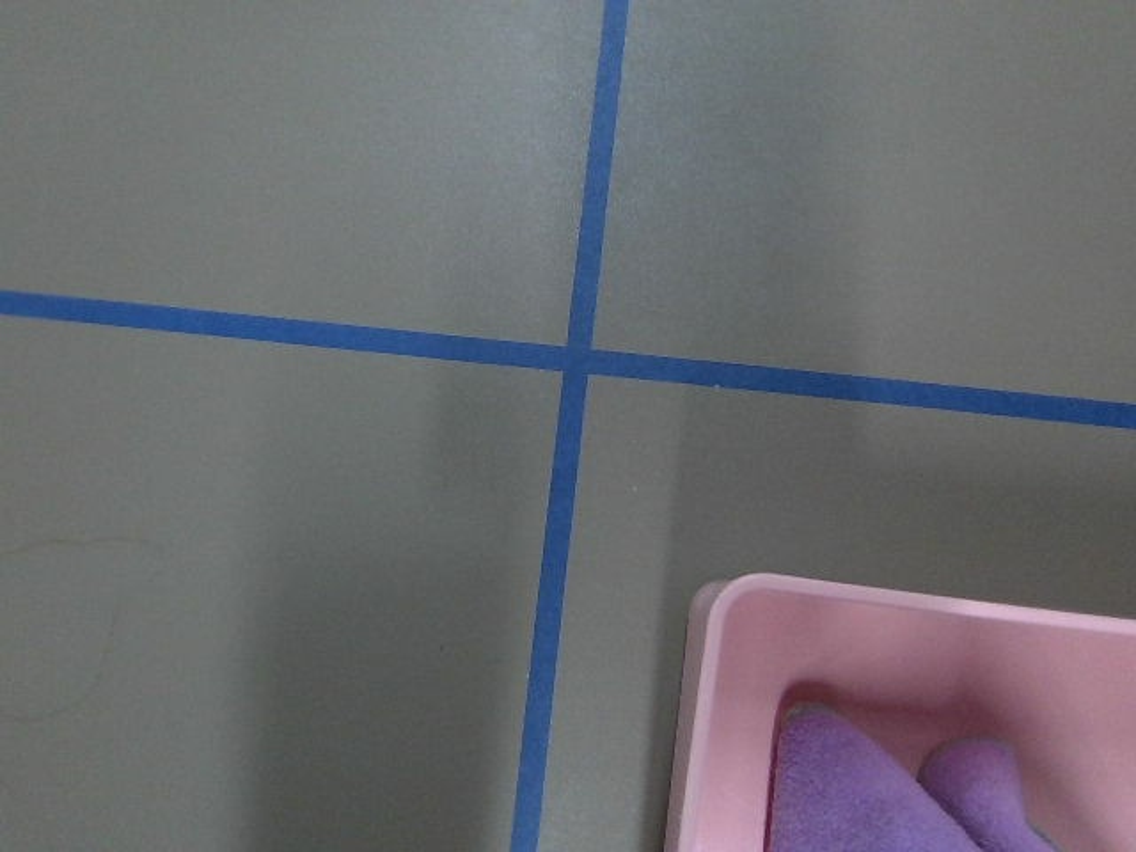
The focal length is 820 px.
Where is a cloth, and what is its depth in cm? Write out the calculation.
Position in the image: (888, 780)
Opposite edges: (776, 779), (1017, 779)
Size in pixels = 1017 − 776 = 241 px
True size ≈ 8.6 cm
Distance from the camera = focal length × true size ÷ size in pixels = 820 × 8.6 ÷ 241 = 29.3 cm
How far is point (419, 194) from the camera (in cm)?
33.8
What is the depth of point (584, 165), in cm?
33.9
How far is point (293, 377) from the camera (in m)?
0.331
